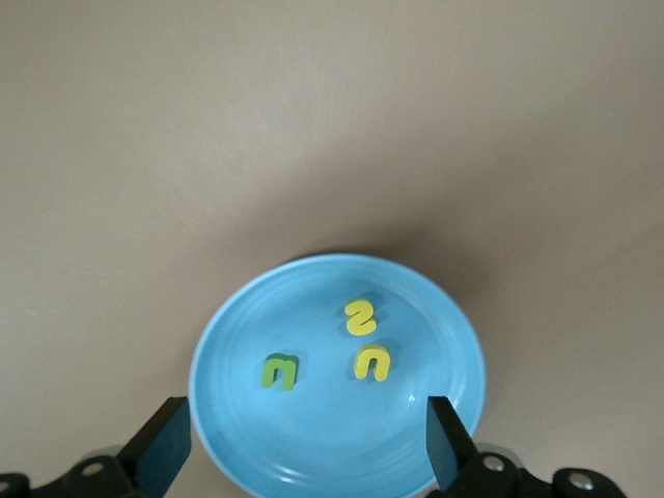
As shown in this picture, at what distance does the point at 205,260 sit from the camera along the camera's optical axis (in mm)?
270

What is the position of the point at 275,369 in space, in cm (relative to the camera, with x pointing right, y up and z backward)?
(-4.2, -8.2, -28.3)

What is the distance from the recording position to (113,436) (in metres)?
0.297

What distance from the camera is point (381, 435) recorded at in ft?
0.977

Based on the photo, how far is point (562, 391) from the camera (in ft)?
1.001

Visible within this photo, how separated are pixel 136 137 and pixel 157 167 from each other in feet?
0.071

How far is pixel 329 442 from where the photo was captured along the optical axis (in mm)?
298

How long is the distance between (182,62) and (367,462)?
302 millimetres

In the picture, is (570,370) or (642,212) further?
(570,370)

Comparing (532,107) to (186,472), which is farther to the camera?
(186,472)

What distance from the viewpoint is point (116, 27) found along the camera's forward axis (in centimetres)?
23.5

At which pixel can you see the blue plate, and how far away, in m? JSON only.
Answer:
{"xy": [239, 436], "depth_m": 0.287}

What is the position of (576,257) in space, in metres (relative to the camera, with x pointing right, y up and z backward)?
(0.169, -0.003, -0.281)

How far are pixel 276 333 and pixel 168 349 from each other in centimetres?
7.8

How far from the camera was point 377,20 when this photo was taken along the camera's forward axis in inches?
9.45

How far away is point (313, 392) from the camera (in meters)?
0.289

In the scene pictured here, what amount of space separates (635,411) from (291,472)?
0.271 m

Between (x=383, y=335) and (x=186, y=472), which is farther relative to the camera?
(x=186, y=472)
